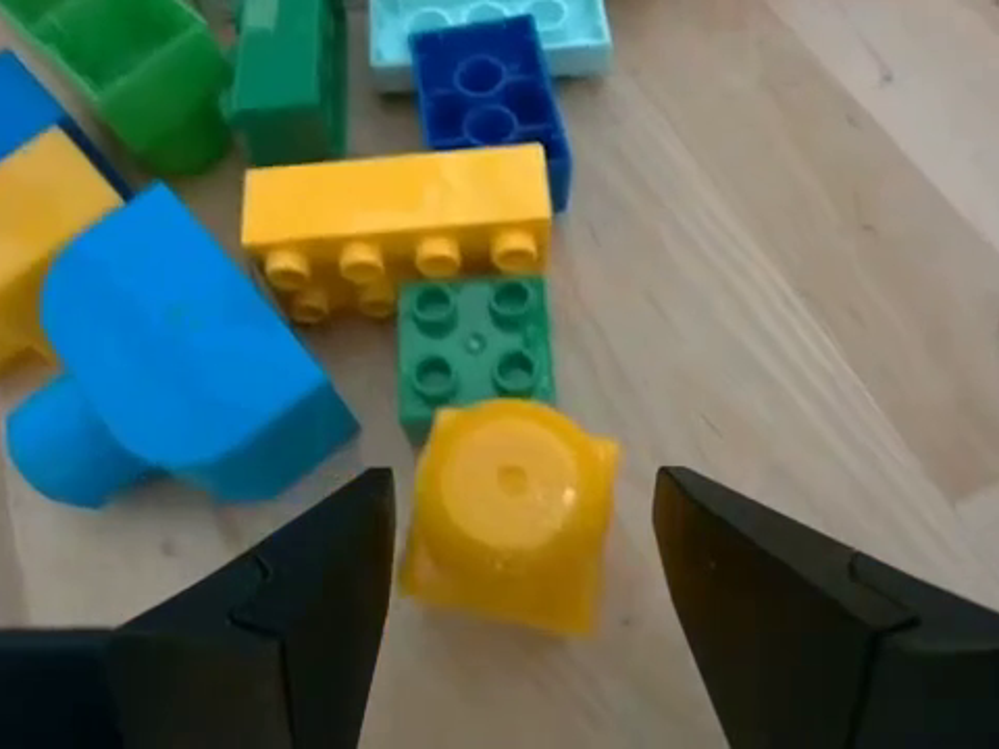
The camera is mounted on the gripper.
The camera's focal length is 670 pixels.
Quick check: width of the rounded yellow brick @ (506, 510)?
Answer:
approx. 3.0 centimeters
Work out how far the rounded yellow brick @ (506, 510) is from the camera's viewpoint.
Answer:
approx. 9.3 centimeters
